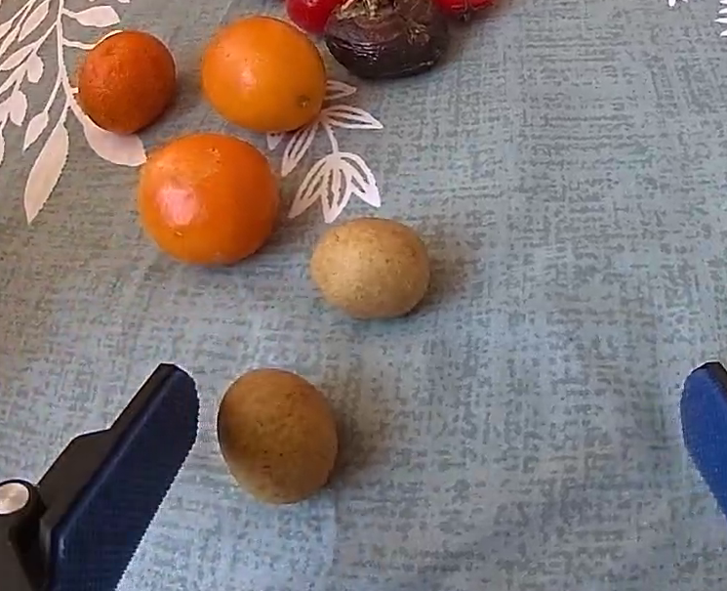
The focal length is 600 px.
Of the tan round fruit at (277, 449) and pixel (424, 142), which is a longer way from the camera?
pixel (424, 142)
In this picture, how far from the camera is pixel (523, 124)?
0.168 meters
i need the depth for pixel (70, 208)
0.197 meters
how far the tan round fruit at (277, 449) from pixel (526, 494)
0.050 meters
